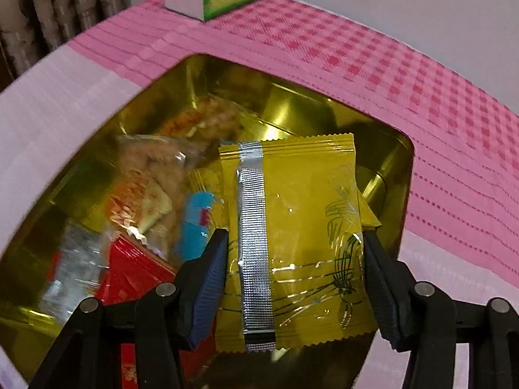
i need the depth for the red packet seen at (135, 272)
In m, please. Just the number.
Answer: 0.092
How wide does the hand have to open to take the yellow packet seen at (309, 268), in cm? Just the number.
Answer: 5.5
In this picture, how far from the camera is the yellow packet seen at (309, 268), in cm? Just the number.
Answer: 10.4
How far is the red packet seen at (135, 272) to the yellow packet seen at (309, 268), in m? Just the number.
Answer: 0.072
